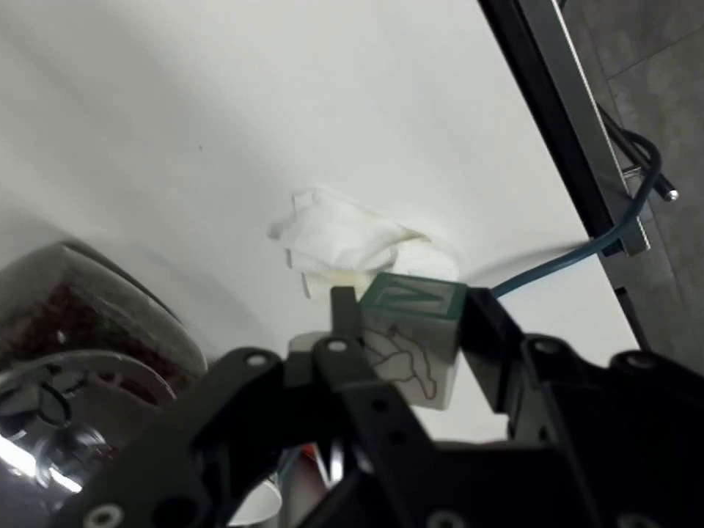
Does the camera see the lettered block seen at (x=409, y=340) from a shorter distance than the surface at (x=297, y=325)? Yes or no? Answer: Yes.
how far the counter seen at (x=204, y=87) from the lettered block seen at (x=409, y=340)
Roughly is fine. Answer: 21cm.
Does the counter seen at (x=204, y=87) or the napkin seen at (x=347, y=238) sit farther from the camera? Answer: The napkin.
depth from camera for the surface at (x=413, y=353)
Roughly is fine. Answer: 16cm.
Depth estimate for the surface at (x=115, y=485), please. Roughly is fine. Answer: 8cm.
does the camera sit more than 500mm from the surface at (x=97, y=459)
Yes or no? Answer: No.
